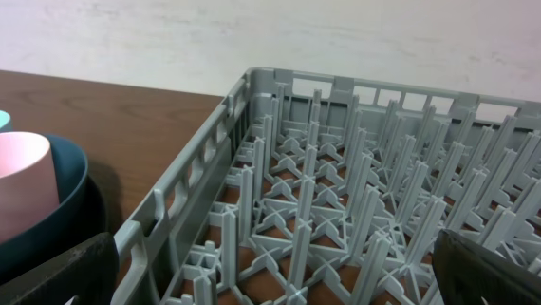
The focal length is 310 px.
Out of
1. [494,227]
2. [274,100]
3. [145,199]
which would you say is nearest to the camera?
[145,199]

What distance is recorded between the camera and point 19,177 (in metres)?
0.244

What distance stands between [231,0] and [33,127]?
376 mm

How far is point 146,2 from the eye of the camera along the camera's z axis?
55.2cm

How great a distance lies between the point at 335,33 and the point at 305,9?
67 millimetres

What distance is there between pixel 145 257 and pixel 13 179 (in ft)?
0.424

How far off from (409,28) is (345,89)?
173 mm

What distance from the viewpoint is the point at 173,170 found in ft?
0.774

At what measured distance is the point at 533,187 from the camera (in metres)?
0.281

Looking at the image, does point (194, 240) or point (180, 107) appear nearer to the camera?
point (194, 240)

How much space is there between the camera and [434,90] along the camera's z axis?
0.452 metres

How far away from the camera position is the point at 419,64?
21.18 inches

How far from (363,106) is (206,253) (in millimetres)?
330

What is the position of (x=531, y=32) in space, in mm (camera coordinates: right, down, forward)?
(432, -197, 490)

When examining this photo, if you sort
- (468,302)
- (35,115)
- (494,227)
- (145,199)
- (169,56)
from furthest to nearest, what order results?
(169,56)
(35,115)
(494,227)
(145,199)
(468,302)

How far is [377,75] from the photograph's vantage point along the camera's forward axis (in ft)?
1.828

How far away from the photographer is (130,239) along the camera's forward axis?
18.5 cm

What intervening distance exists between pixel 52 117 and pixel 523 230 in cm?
66.7

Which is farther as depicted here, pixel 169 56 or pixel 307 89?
pixel 169 56

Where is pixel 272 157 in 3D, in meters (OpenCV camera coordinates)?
(0.004, 0.006, 0.434)

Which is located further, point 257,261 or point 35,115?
point 35,115

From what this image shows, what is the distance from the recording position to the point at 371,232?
0.332m

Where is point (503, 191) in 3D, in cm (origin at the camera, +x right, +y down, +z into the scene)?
(30.8, 5.1, 39.8)
